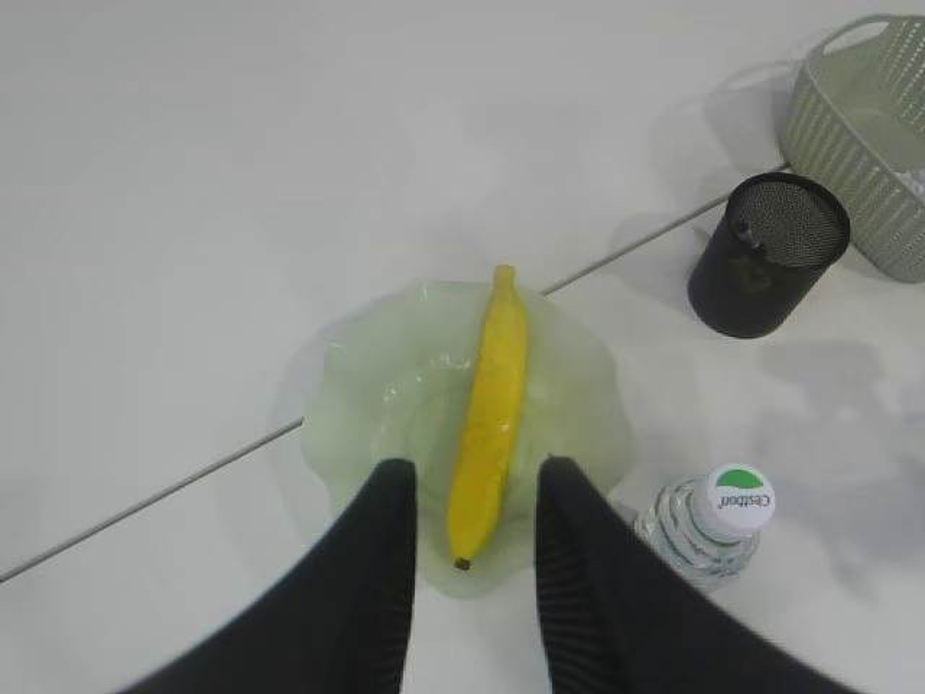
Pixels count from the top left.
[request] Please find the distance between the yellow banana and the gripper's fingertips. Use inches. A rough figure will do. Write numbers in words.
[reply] fifteen inches
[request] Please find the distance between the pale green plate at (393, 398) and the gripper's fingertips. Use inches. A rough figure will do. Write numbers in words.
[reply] sixteen inches
